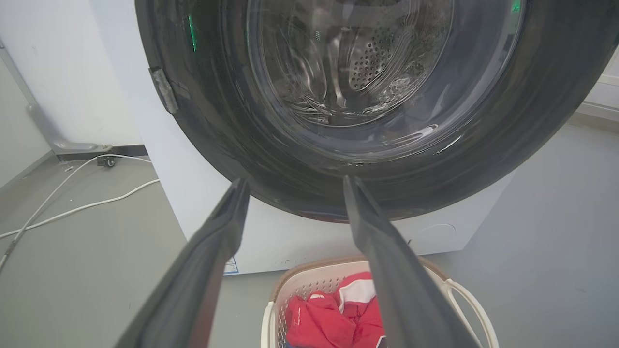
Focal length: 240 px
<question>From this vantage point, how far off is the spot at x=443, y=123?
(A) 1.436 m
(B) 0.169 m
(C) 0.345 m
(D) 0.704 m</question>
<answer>(C)</answer>
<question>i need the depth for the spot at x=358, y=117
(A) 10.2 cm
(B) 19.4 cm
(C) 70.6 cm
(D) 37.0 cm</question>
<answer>(D)</answer>
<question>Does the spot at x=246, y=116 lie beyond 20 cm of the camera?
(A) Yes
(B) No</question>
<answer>(A)</answer>
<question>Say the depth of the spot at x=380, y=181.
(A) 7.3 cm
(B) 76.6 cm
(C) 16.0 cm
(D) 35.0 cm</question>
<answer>(D)</answer>
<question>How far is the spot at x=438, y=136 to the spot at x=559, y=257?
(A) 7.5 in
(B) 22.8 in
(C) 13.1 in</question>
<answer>(B)</answer>
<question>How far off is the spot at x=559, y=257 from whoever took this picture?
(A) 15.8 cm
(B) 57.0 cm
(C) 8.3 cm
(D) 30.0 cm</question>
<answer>(B)</answer>
